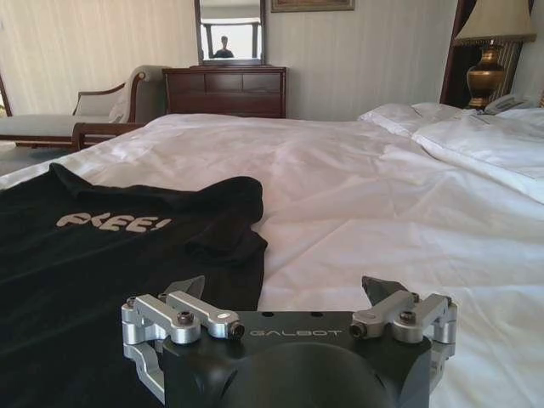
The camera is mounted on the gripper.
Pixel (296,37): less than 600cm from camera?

yes

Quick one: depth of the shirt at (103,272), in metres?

0.394m

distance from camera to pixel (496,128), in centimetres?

83.8cm

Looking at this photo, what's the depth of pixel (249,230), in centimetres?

49.6cm

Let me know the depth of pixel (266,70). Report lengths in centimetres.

303.5cm

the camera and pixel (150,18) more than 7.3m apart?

no

